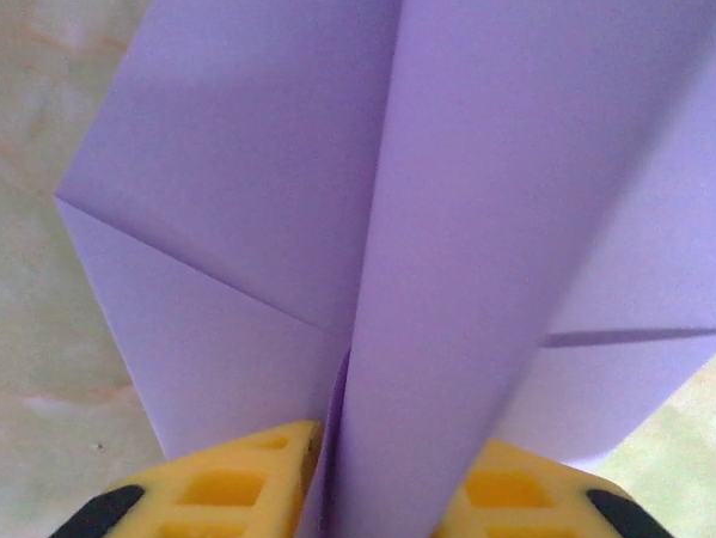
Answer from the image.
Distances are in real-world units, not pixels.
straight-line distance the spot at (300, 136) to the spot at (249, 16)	2.0 centimeters.
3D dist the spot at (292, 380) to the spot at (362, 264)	2.6 centimeters.
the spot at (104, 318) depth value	8.3 centimeters.
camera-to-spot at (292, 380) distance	8.7 centimeters.
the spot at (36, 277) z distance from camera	7.9 centimeters.
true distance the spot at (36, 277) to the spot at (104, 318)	1.3 centimeters.
